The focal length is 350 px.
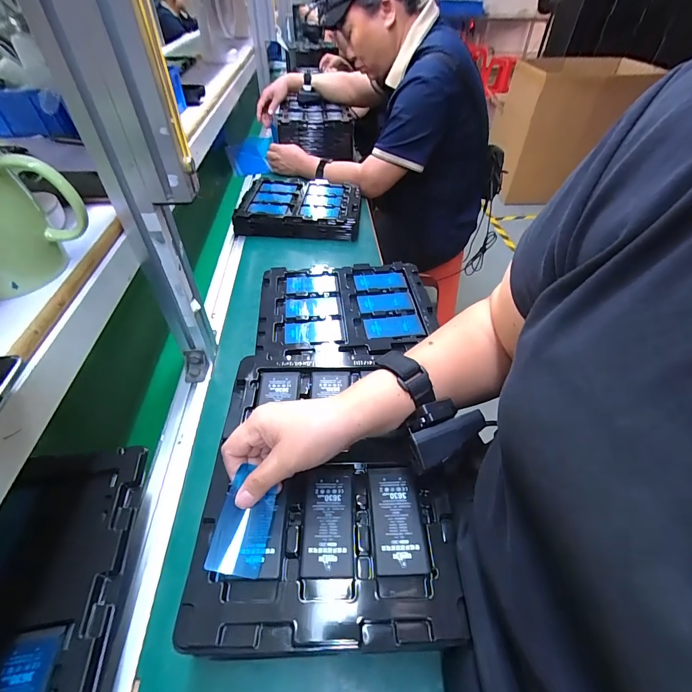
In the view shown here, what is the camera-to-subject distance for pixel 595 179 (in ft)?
0.594

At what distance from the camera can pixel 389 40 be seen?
848 mm

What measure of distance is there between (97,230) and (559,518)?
18.87 inches

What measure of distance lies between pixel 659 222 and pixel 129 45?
14.81 inches

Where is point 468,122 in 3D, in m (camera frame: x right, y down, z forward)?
(0.312, -0.569, 0.899)

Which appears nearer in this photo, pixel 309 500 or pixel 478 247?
pixel 309 500

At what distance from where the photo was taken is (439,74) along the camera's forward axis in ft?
2.608

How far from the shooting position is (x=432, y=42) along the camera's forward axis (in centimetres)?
79.8

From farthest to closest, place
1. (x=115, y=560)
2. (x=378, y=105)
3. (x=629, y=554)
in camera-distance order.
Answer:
1. (x=378, y=105)
2. (x=115, y=560)
3. (x=629, y=554)

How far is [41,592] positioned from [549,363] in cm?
41.5

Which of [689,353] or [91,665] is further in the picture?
[91,665]

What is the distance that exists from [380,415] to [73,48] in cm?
37.8

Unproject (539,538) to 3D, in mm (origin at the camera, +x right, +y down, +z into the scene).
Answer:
(94, 94, 173)

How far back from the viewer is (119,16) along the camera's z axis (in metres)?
0.267

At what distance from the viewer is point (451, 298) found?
1359 millimetres

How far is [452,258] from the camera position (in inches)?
47.68

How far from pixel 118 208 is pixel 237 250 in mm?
418

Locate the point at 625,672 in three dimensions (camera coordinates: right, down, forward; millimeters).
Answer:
(100, 117, 127)

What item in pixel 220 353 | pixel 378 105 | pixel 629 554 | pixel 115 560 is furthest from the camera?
pixel 378 105

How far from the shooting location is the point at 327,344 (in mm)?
522

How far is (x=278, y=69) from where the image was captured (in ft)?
6.371

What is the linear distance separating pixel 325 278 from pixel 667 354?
53.9cm

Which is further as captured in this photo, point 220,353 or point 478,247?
point 478,247
